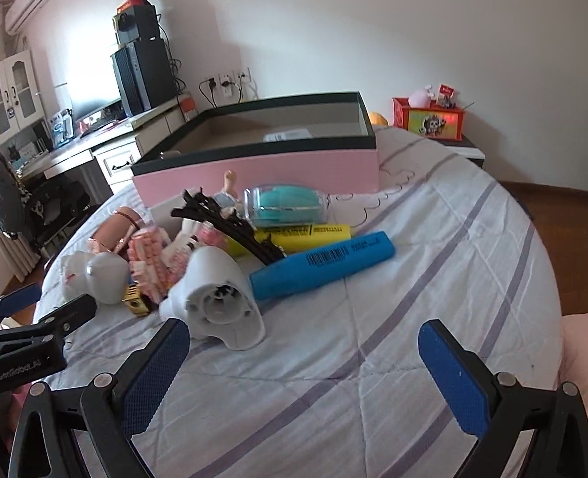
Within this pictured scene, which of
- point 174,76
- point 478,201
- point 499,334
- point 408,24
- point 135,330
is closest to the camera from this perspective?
point 499,334

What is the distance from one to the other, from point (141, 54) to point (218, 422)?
1.432 metres

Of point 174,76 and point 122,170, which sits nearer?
point 122,170

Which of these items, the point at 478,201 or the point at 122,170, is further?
the point at 122,170

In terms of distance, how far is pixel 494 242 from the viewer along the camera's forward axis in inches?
7.07

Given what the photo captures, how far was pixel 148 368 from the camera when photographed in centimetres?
7.2

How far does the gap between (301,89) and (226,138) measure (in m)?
1.036

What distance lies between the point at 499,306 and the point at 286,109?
16.89 inches

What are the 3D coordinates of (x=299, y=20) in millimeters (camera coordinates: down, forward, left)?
(-1077, 1037, -18)

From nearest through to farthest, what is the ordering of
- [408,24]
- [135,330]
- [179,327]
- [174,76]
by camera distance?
[179,327] < [135,330] < [408,24] < [174,76]

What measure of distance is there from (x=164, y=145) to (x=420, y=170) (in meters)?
0.341

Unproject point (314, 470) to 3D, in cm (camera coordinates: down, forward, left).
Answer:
(10.5, 9.1, -0.8)

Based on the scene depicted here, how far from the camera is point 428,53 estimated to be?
103.6 cm

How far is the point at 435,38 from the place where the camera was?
0.974 metres

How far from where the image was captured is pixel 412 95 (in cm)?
111.1

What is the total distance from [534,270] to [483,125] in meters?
1.553

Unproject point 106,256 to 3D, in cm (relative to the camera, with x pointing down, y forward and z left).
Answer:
(1.3, 18.8, 15.4)

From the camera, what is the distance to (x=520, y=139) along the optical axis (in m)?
1.184

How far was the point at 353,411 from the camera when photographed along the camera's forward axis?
0.112 m

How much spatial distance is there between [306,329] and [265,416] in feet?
0.189

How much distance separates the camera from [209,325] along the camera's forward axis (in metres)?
0.153

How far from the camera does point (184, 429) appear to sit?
4.39 inches

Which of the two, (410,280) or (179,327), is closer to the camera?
(179,327)
